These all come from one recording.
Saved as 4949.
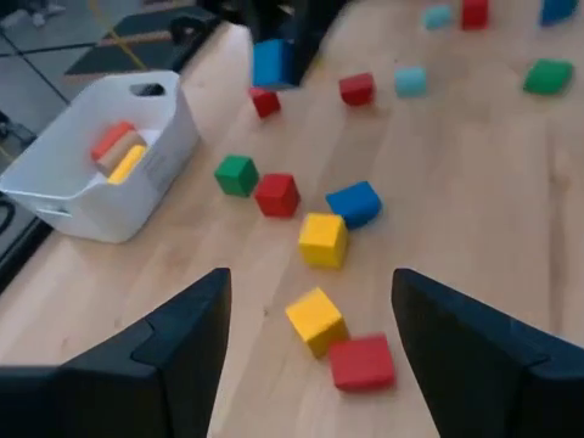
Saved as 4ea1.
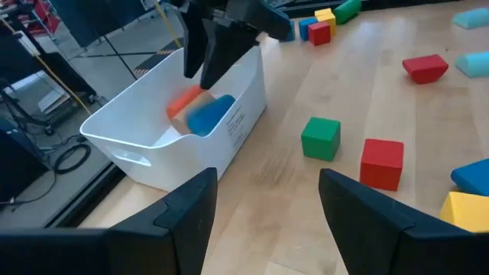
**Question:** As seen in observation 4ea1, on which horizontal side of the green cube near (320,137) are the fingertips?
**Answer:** left

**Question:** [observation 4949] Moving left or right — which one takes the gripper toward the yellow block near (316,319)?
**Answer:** right

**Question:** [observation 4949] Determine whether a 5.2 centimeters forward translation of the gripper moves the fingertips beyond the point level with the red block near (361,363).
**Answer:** no

